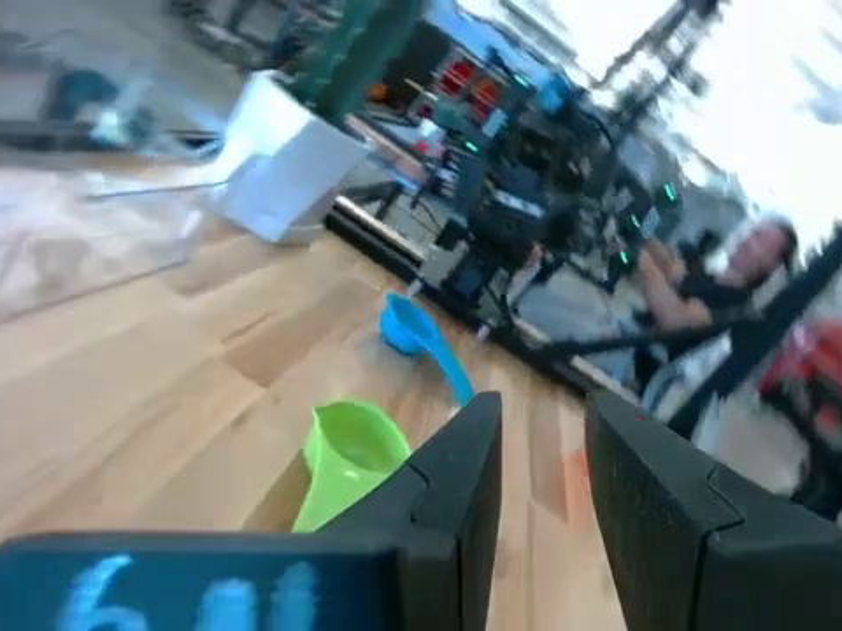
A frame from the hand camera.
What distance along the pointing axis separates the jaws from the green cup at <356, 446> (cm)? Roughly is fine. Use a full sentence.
Measured along the approach axis, the fingertips are short of the green cup at <356, 446> by 24 centimetres.
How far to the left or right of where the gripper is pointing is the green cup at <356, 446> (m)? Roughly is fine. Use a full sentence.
Compared with the fingertips, the green cup at <356, 446> sits off to the side by 0.11 metres left.
